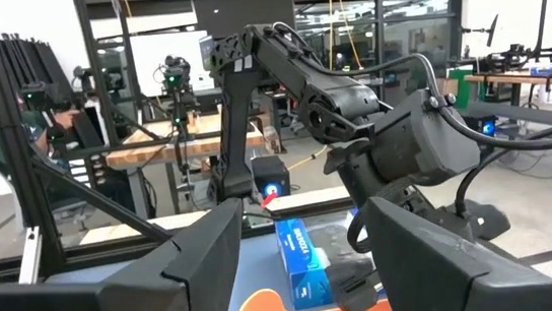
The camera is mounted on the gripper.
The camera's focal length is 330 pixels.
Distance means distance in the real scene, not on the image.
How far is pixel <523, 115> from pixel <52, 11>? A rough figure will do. approx. 474 cm
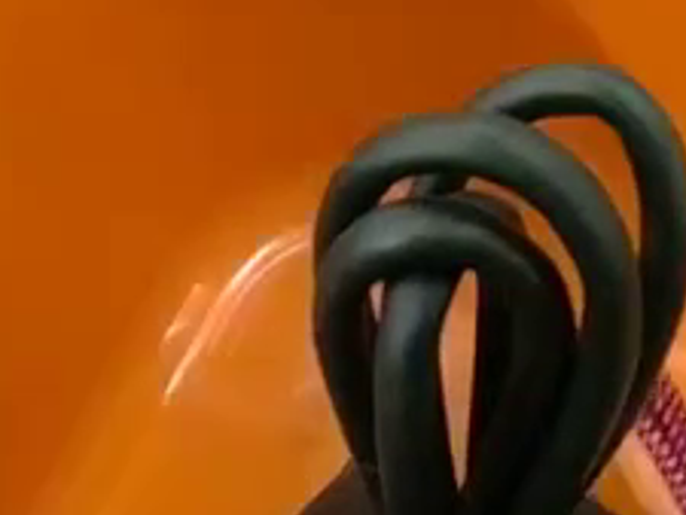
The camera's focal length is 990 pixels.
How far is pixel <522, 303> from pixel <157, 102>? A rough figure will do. approx. 10 cm
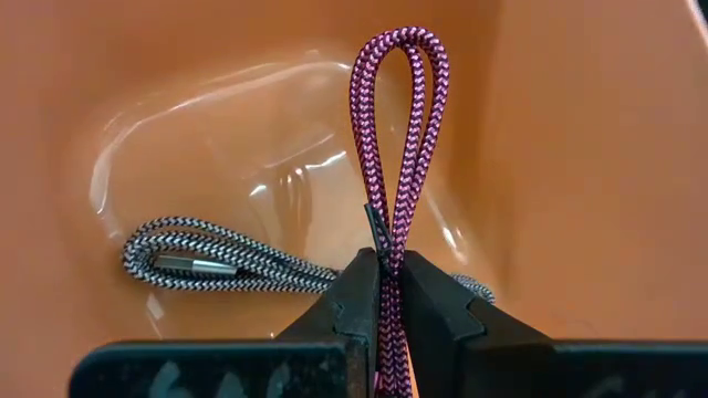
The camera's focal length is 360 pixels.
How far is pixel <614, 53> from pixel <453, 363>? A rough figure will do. approx. 11 cm
